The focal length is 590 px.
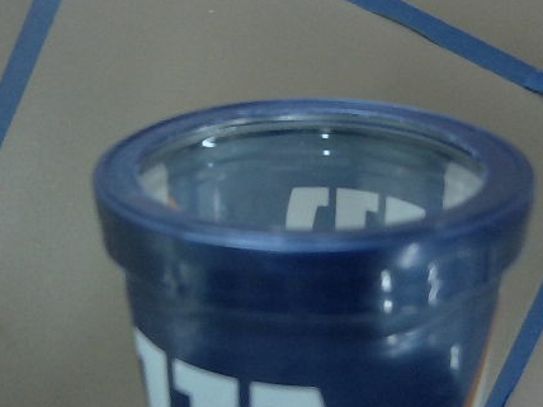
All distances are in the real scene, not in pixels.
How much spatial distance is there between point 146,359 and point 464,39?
0.193 m

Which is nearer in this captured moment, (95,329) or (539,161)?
(95,329)

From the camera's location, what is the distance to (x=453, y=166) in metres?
0.190

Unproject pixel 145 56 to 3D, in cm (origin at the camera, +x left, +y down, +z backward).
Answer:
(5.1, -5.9, -23.6)

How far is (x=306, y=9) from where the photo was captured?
245mm

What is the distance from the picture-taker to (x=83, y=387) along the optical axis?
0.236m

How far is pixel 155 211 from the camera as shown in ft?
0.457

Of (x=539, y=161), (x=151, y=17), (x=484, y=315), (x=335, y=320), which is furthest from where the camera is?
(x=539, y=161)

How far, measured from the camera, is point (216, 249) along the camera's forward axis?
0.390ft

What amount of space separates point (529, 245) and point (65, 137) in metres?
0.202

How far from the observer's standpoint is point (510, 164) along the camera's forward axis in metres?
0.251

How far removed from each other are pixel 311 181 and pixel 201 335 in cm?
7.2

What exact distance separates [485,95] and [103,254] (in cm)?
17.4

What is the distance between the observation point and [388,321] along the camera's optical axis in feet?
0.443

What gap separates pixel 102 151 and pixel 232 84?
5.9cm

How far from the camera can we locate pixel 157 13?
9.31 inches

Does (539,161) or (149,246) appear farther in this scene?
(539,161)

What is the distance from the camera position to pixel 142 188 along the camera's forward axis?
0.163m

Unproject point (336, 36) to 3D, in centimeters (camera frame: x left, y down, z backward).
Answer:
(-2.7, -6.9, -24.7)

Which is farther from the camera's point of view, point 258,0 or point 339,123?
point 258,0

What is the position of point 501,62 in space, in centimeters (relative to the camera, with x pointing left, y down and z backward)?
(-9.8, -6.0, -25.7)

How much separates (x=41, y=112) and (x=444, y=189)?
6.10 inches

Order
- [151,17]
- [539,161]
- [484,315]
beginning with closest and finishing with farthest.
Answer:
[484,315]
[151,17]
[539,161]
